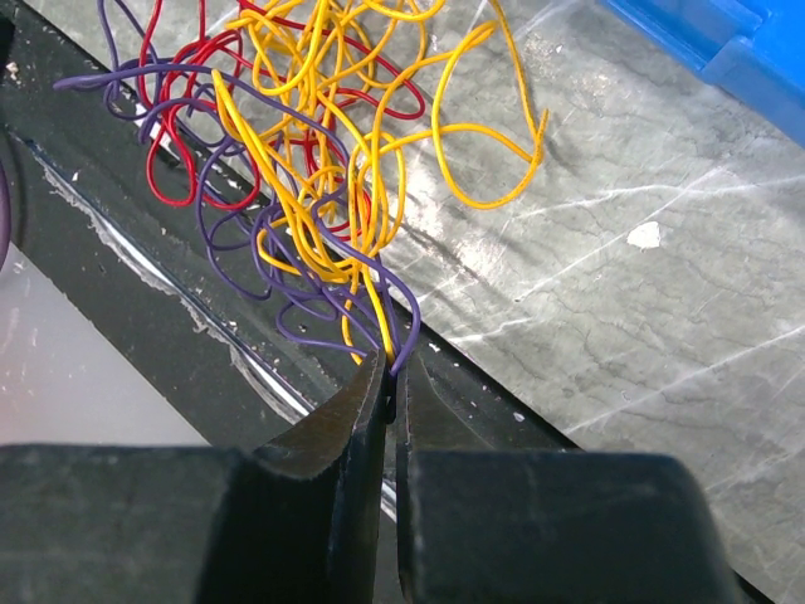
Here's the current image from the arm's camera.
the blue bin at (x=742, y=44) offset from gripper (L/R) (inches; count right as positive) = +2.9
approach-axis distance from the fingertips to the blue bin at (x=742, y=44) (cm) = 2.5
